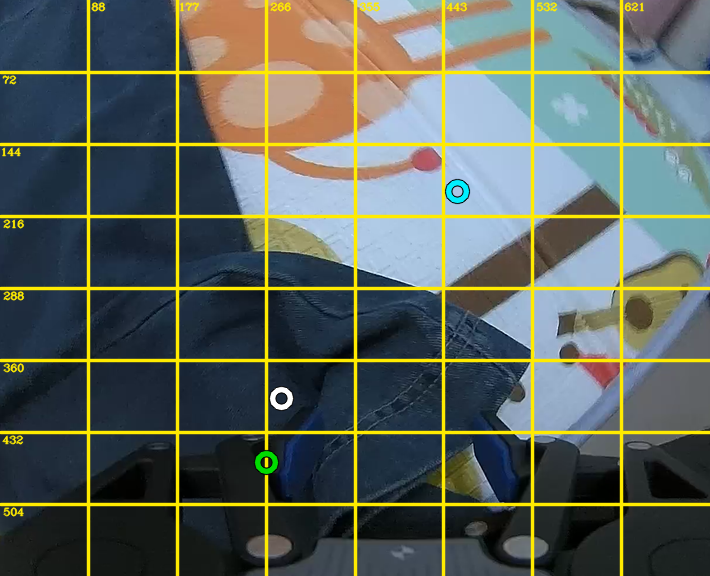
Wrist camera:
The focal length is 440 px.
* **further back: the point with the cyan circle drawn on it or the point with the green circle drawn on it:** the point with the cyan circle drawn on it
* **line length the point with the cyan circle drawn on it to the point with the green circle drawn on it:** 23.3 cm
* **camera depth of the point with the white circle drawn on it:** 19.1 cm
